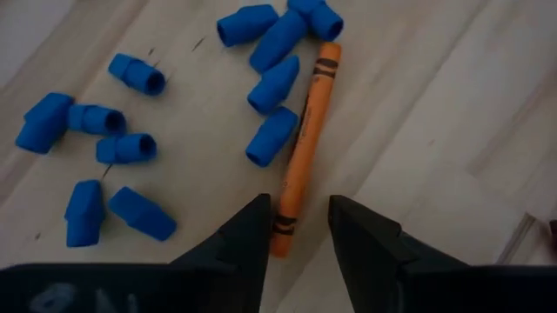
[request] How much space is there between your fingertips and the orange crayon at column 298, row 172? Roughly is fine. Reply in plain English.
[reply] Straight-line range from the fingertips to the orange crayon: 0.02 m.
